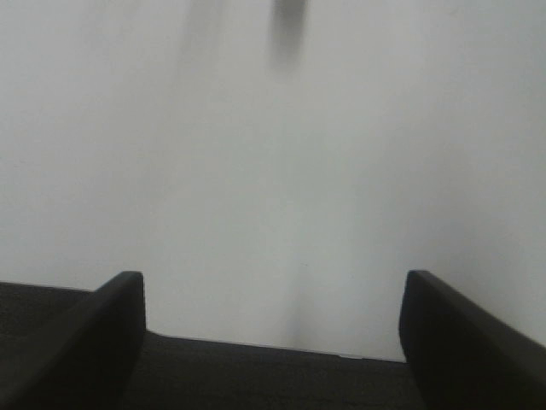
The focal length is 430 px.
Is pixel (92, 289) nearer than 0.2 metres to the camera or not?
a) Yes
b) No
b
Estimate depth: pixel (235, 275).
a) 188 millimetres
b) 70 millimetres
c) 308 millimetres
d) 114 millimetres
c
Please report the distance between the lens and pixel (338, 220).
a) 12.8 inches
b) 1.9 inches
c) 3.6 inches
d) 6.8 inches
a
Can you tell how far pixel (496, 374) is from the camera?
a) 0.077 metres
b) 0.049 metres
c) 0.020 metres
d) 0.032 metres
a
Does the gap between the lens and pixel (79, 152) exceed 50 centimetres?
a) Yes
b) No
b
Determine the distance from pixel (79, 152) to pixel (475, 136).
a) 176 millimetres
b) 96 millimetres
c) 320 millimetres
c
